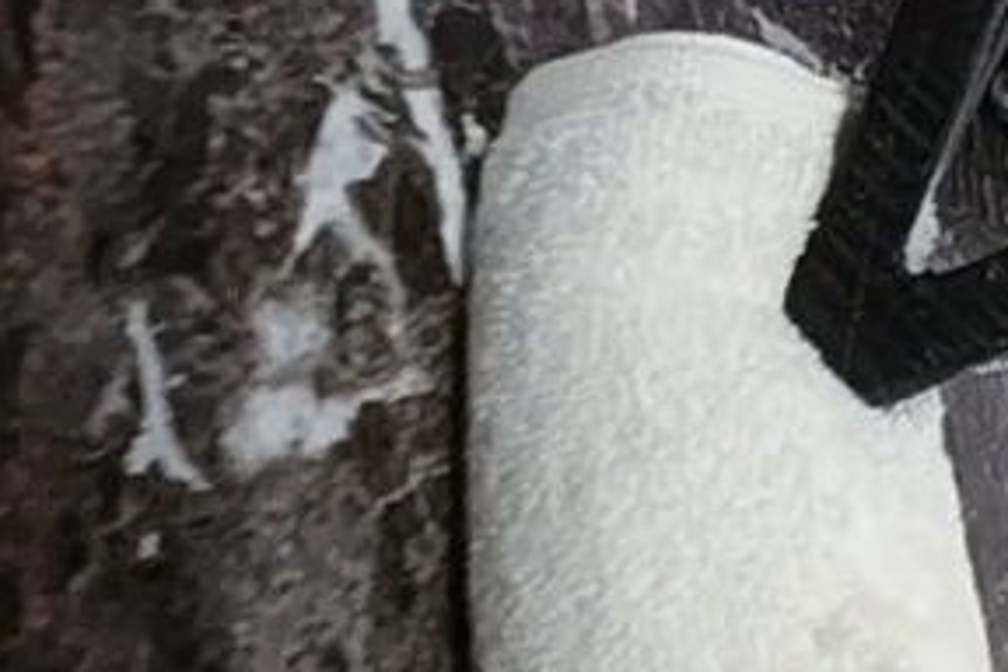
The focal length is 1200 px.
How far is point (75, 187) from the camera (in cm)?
10.1
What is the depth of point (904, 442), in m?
0.12
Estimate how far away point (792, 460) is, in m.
0.11
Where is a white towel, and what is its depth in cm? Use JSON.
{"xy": [726, 610], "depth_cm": 10.5}
